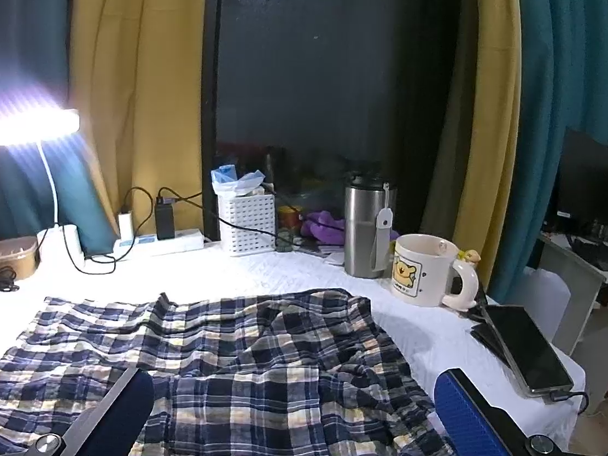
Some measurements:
1. On which side should I place a label so it sits over the mug, right or left?
right
2. Want the mug farther from the image centre? Push it from which side, right or left?
left
